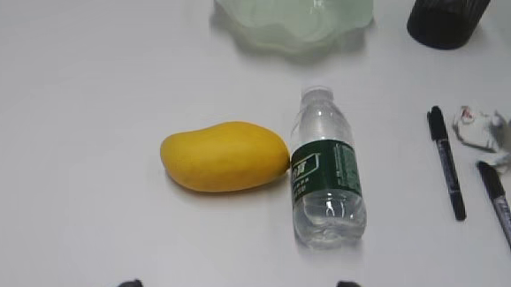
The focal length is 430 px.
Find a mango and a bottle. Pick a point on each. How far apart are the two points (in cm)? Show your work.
Mango: at (229, 156), depth ≈ 38.0 cm
Bottle: at (329, 207), depth ≈ 35.4 cm
Gap across the image ≈ 9.2 cm
Depth gap = 38.0 - 35.4 = 2.6 cm
Distance = √(gap across the image² + depth gap²) = √(9.2² + 2.6²) = 9.6 cm
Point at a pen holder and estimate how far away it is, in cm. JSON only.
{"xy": [441, 24], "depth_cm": 52.7}
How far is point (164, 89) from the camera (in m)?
0.496
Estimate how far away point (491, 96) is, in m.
0.501
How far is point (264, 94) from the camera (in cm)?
49.6
